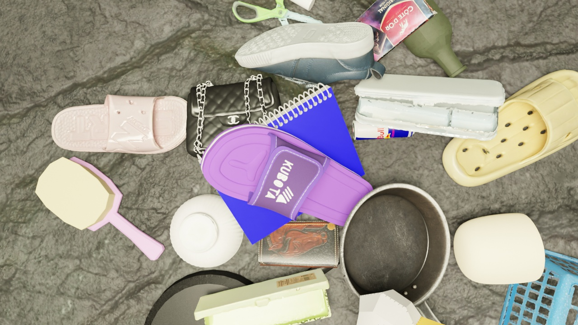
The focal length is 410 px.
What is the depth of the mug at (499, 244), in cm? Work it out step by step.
Opposite edges: (453, 248), (544, 248)
Physical span across the line of sight ≈ 13.3 cm
Span in pixels = 544 - 453 = 91 px
Distance from the camera = focal length * physical span / span in pixels = 410 * 13.3 / 91 = 59.9 cm
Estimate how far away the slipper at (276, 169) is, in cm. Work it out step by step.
Opposite edges: (211, 143), (357, 202)
Physical span across the line of sight ≈ 21.5 cm
Span in pixels = sqrt((357 - 211)^2 + (202 - 143)^2) = 157 px
Distance from the camera = focal length * physical span / span in pixels = 410 * 21.5 / 157 = 56.1 cm
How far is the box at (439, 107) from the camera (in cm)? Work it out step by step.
Opposite edges: (354, 91), (503, 103)
Physical span across the line of sight ≈ 22.7 cm
Span in pixels = sqrt((503 - 354)^2 + (103 - 91)^2) = 149 px
Distance from the camera = focal length * physical span / span in pixels = 410 * 22.7 / 149 = 62.5 cm
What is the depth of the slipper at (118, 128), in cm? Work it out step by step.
Opposite edges: (51, 123), (185, 126)
Physical span across the line of sight ≈ 21.7 cm
Span in pixels = sqrt((185 - 51)^2 + (126 - 123)^2) = 134 px
Distance from the camera = focal length * physical span / span in pixels = 410 * 21.7 / 134 = 66.4 cm
